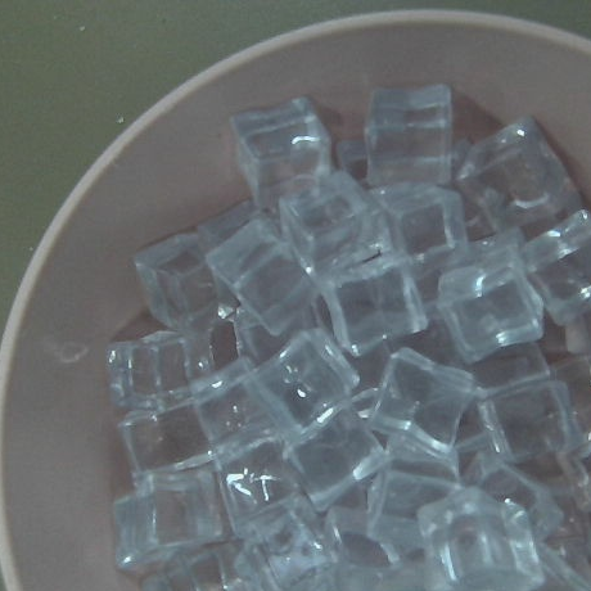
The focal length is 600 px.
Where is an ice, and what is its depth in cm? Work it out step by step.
Position in the image: (409, 127)
Edge pixels: (407, 88), (410, 180)
Size in the image = √((410 − 407)² + (180 − 88)²) = 92 px
Actual size ≈ 2.5 cm
Distance = focal length × actual size / size in the image = 600 × 2.5 / 92 = 16.3 cm
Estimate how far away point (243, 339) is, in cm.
17.7
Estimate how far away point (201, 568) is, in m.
0.168
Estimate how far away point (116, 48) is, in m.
0.266
